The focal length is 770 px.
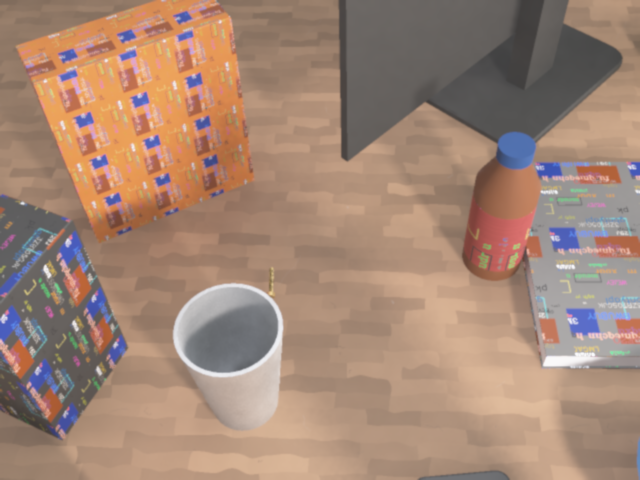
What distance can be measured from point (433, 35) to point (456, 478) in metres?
0.389

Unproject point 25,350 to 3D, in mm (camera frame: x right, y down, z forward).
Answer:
(-209, 78, 544)

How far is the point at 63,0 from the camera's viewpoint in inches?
40.42

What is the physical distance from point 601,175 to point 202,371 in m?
0.457

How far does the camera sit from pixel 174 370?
0.669 metres

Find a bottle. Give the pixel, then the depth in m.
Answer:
(502, 209), 0.640 m

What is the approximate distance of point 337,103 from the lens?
879 millimetres

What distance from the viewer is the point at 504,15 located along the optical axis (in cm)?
79.0

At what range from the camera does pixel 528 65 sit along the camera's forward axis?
84.2 centimetres

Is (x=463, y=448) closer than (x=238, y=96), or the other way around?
(x=463, y=448)

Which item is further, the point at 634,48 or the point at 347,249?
the point at 634,48

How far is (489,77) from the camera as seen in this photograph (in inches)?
34.79

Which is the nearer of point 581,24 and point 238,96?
point 238,96

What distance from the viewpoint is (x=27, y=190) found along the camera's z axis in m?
0.810

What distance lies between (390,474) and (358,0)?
1.214 ft

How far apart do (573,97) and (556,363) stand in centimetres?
34.3

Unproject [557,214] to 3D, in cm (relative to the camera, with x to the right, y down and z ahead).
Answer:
(22.8, -2.4, 73.7)

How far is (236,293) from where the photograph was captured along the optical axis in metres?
0.589

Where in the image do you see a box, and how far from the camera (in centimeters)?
[50, 320], 56.1 centimeters
